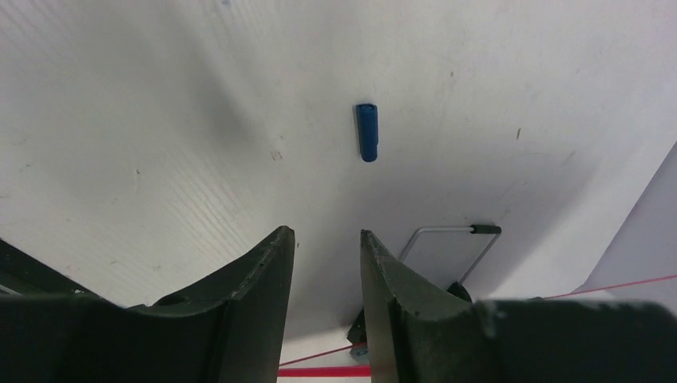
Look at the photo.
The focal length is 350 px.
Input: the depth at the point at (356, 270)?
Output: 13.1 inches
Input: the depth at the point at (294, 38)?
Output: 6.7 inches
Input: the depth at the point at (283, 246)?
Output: 4.9 inches
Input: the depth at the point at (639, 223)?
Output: 26.2 inches
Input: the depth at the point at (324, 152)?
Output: 8.9 inches
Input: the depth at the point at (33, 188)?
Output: 6.3 inches
